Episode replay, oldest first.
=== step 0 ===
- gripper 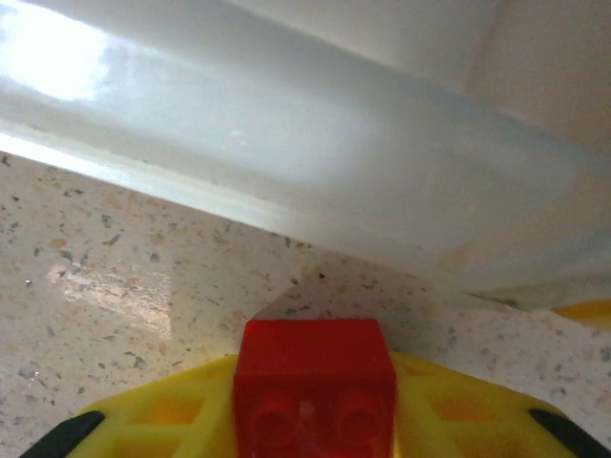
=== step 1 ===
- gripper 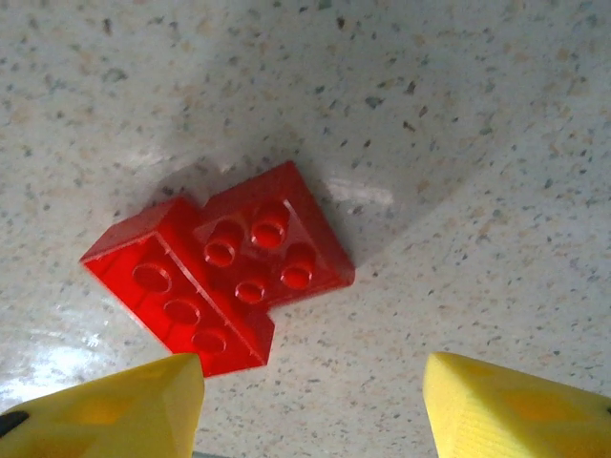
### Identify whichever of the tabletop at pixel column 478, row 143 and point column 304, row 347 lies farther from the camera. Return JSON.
{"result": "point column 304, row 347"}

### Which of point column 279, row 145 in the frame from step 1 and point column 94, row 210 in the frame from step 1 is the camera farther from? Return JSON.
{"result": "point column 94, row 210 in the frame from step 1"}

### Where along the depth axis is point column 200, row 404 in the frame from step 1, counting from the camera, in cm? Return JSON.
{"result_cm": 9.2}

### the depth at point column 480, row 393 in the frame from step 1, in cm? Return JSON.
{"result_cm": 6.8}

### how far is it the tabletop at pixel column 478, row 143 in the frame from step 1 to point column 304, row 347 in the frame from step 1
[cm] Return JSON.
{"result_cm": 10.7}

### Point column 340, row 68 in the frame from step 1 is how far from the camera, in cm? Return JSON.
{"result_cm": 9.6}

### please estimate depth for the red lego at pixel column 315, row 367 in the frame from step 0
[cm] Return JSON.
{"result_cm": 7.3}

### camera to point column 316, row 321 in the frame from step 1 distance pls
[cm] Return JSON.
{"result_cm": 15.2}

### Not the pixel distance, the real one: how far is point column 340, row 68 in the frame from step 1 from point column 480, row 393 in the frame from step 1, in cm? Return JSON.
{"result_cm": 8.0}

